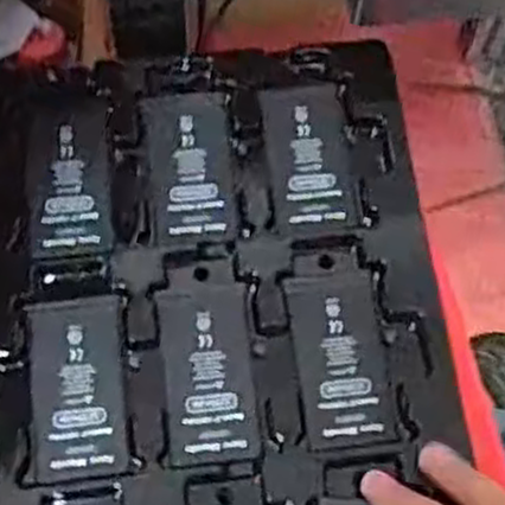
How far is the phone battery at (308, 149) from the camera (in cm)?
48.3
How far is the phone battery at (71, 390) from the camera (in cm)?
43.3
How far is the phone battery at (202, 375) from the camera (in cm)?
44.0
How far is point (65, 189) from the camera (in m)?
0.468
